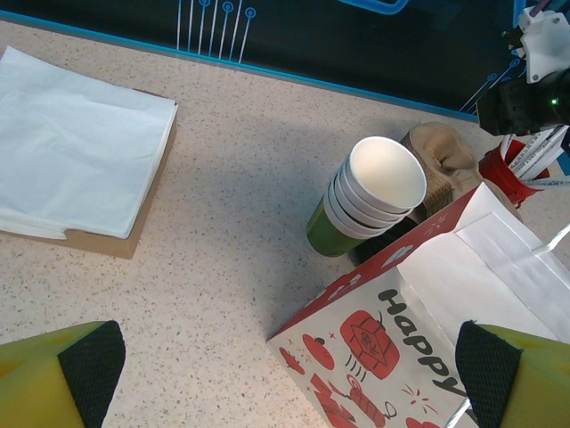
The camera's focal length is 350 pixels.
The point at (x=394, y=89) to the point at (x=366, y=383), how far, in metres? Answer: 0.622 metres
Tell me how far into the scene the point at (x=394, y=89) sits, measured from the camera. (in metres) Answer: 0.720 metres
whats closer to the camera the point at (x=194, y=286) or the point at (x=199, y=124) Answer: The point at (x=194, y=286)
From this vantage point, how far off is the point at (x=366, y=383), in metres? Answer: 0.262 metres
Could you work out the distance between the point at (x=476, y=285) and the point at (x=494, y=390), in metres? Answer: 0.137 metres
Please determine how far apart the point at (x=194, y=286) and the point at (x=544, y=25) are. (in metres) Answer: 0.487 metres
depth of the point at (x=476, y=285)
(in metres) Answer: 0.200 metres
